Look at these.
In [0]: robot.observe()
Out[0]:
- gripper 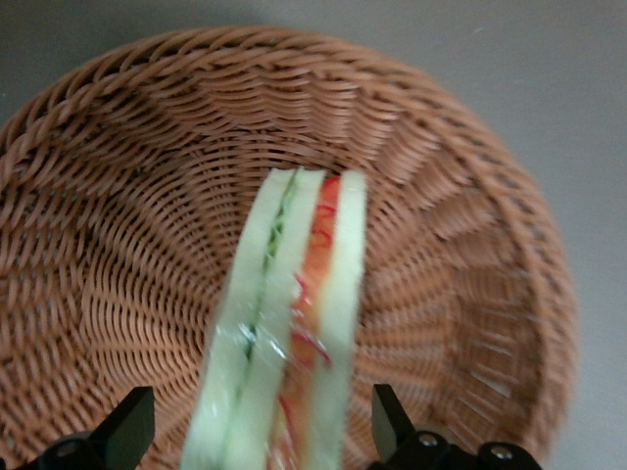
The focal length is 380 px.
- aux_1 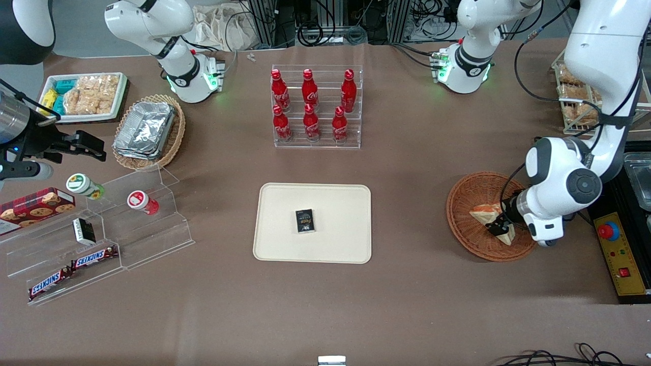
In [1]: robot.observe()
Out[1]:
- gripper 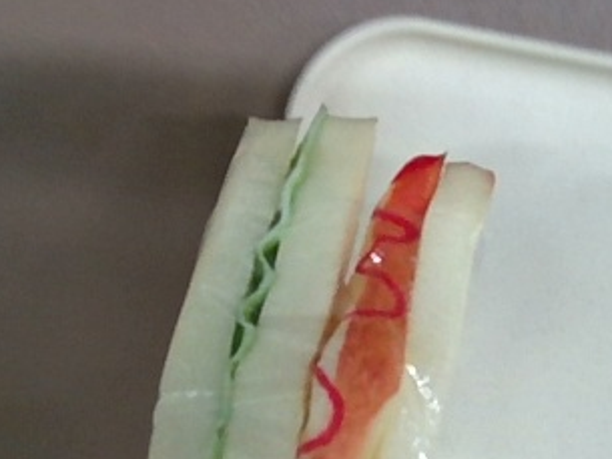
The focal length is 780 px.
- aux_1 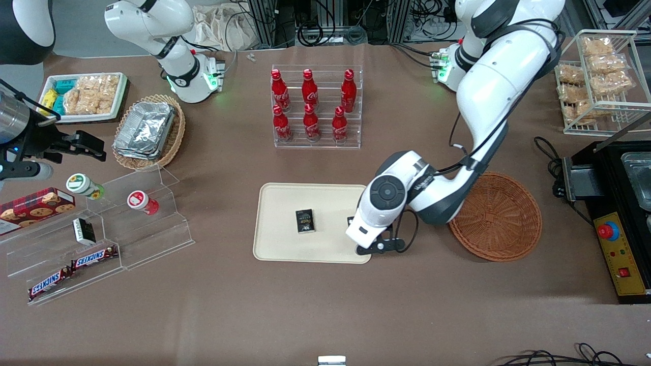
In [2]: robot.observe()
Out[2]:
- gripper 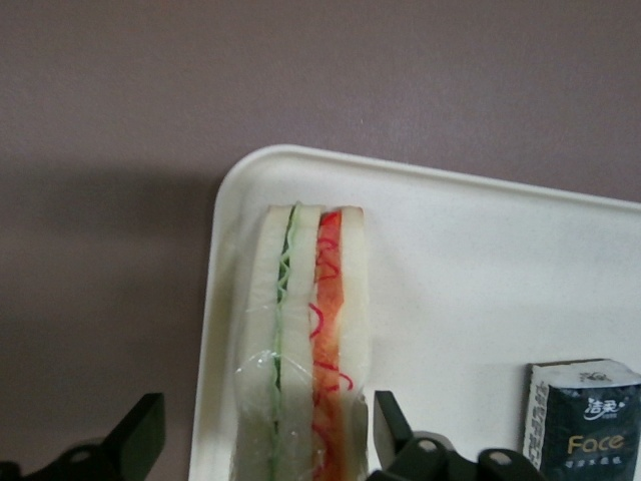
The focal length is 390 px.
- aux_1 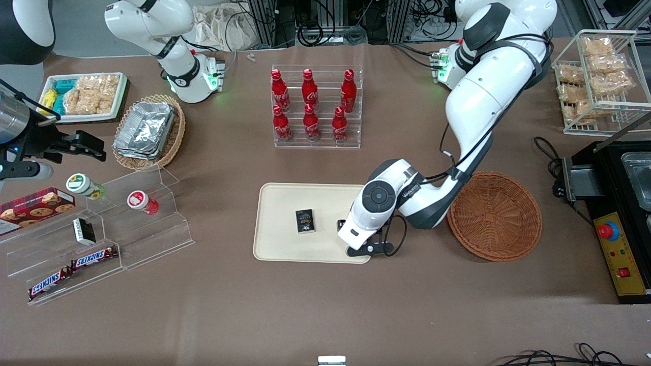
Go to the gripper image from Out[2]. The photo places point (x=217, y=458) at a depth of 21.9 centimetres.
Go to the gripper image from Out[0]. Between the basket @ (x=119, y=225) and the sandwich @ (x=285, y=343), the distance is 12.5 centimetres.
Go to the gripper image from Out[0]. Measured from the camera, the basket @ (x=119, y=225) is 20.1 centimetres away.
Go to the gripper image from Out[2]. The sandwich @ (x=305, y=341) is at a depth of 15.5 centimetres.
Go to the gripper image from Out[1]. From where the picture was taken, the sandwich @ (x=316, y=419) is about 12.4 centimetres away.
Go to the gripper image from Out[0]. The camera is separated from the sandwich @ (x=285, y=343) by 13.0 centimetres.
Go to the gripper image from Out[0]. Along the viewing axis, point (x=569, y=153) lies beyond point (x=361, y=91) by 4.3 centimetres.
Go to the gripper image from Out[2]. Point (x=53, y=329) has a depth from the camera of 20.4 centimetres.
